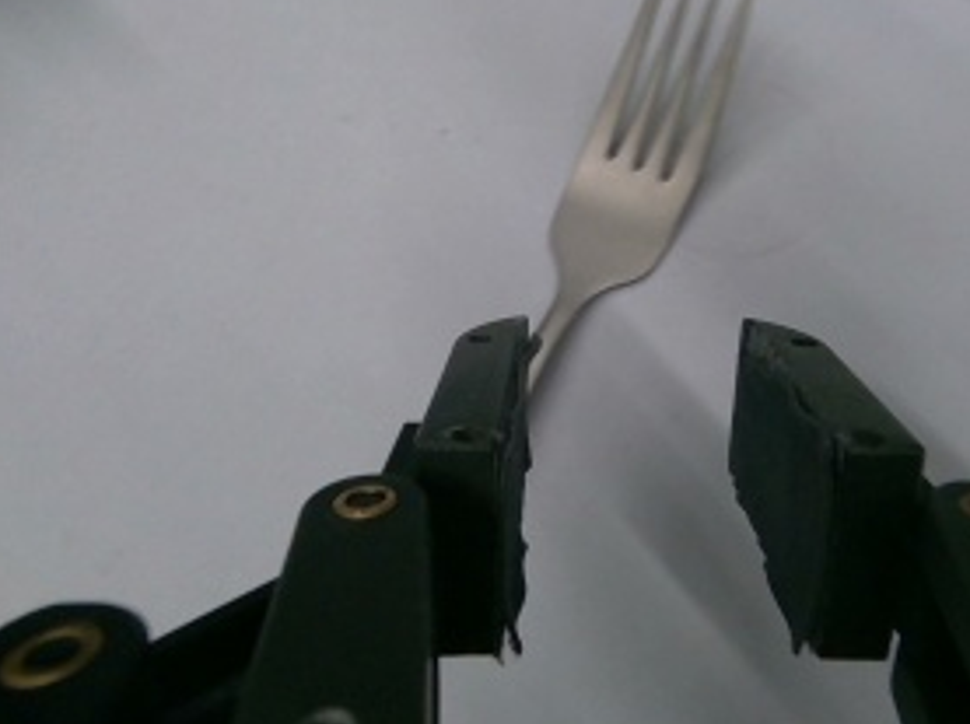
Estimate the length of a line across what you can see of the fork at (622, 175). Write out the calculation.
Actual size ~ 2.4 cm
Edge pixels: (581, 158), (688, 202)
Apparent size = sqrt((688 - 581)**2 + (202 - 158)**2) = 116 px
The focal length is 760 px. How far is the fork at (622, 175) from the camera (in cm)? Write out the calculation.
Depth = focal length * actual size / apparent size = 760 * 2.4 / 116 = 15.7 cm
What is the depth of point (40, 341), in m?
0.161
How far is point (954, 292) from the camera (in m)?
0.139
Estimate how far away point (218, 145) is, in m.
0.168
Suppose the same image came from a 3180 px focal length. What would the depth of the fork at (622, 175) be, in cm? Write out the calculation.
Depth = focal length * actual size / apparent size = 3180 * 2.4 / 116 = 65.8 cm
